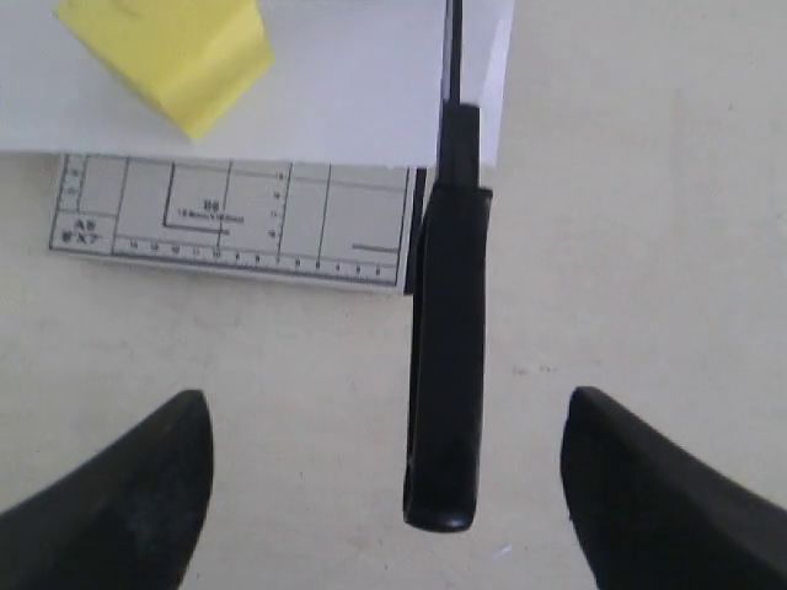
Input: to get to the yellow cube, which way does the gripper go and how far on each axis
[mm]
Output: left by 81, up by 66, forward by 166
